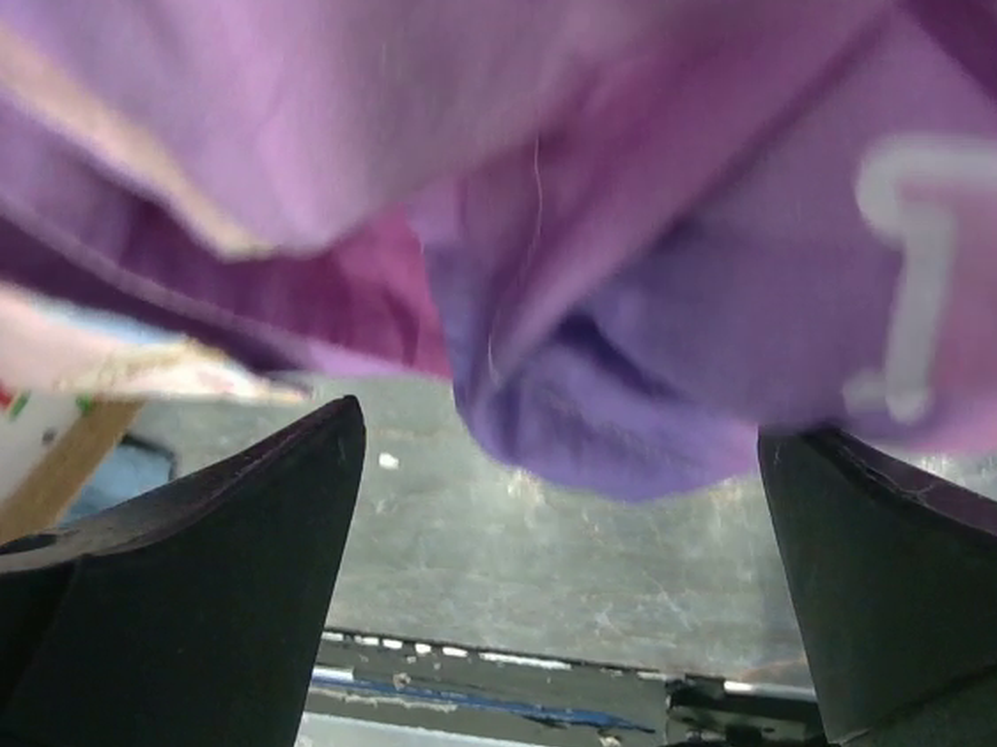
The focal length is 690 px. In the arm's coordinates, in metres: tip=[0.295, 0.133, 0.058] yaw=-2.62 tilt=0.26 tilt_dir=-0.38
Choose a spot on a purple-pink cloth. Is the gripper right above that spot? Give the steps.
Purple-pink cloth: pixel (718, 179)
Going straight down, the gripper lands at: (562, 405)
Error right in the image ≈ 0.025 m
Error up in the image ≈ 0.063 m
Image right, in the arm's axes = (cos(yaw), sin(yaw)) = (cos(-2.62), sin(-2.62)) = (-0.867, -0.498)
Image up, in the arm's axes = (-sin(yaw), cos(yaw)) = (0.498, -0.867)
Move = error right · image right + error up · image up = 0.025 · (-0.867, -0.498) + 0.063 · (0.498, -0.867) = (0.010, -0.067) m
New position = tip + move = (0.295, 0.133) + (0.010, -0.067) = (0.305, 0.066) m
Length of the move = √(0.010² + (-0.067)²) = 0.068 m
Lined up (within 0.02 m)? 0.068 ≥ 0.02, so no
